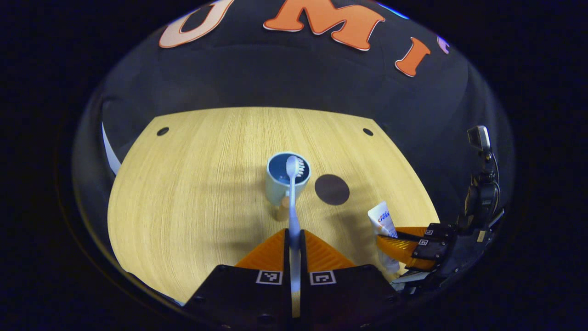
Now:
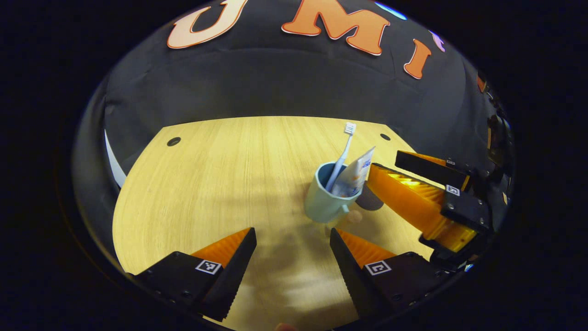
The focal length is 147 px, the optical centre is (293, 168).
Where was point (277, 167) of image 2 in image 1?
[248, 157]
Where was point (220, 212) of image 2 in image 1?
[195, 196]
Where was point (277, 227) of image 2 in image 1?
[239, 211]
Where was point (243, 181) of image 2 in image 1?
[216, 170]
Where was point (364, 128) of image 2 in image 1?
[346, 122]
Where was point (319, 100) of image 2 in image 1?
[301, 93]
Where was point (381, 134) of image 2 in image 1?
[364, 129]
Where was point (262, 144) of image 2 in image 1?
[239, 135]
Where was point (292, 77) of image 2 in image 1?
[274, 70]
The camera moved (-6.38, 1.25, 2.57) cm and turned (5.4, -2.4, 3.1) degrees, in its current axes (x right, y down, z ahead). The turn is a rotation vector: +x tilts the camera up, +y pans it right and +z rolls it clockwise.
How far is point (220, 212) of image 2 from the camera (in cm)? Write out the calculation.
Match in image 1: (195, 196)
Lens distortion: too large to triangulate
Depth ≈ 24.9 cm
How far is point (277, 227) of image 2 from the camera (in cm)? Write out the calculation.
Match in image 1: (239, 211)
Lens distortion: too large to triangulate
Depth ≈ 24.6 cm
